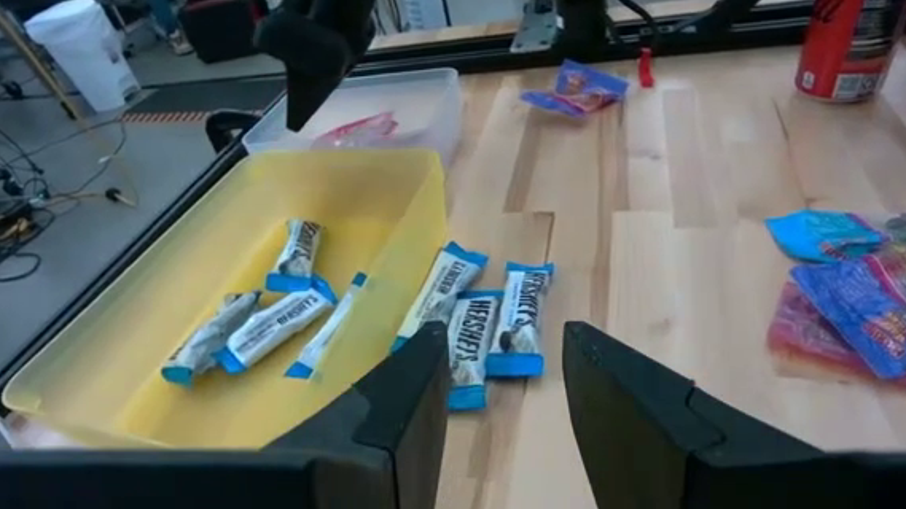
How deep is the blue-and-white candy at (x=271, y=320) relative to the fingertips, in the gripper's pointing direction?
A. 8.7 inches B. 14.3 inches
A
Does the blue-and-white candy at (x=271, y=320) lie left or right of the jaws?
A. left B. right
A
